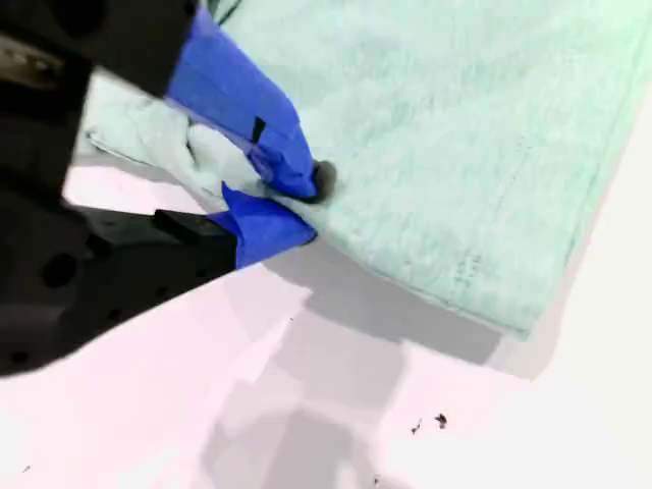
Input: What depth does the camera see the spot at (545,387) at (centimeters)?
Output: 13.2
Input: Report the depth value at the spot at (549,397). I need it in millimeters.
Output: 131
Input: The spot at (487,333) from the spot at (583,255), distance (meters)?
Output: 0.044
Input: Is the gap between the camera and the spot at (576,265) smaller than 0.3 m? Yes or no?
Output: Yes
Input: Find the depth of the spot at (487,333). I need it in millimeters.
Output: 144
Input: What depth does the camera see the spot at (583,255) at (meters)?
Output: 0.142
